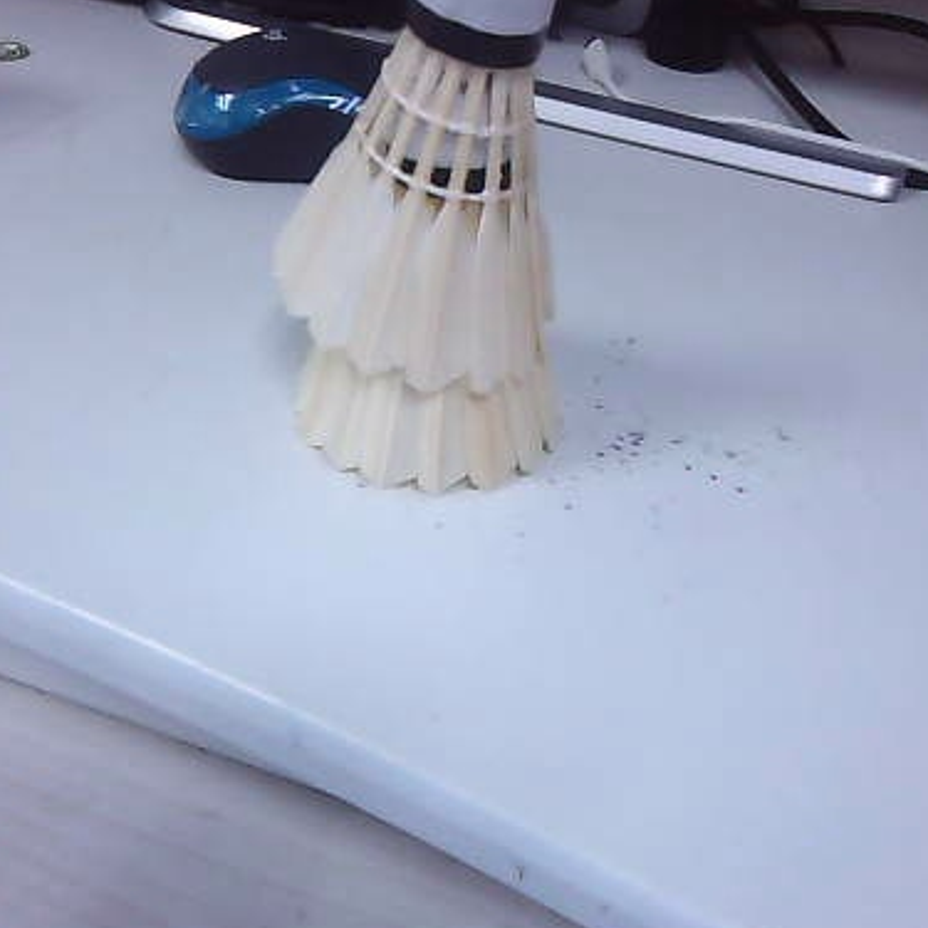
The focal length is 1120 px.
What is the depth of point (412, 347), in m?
0.231
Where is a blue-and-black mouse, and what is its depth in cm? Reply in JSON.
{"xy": [273, 97], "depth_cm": 34.5}
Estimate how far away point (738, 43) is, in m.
0.503
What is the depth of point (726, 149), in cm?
40.9
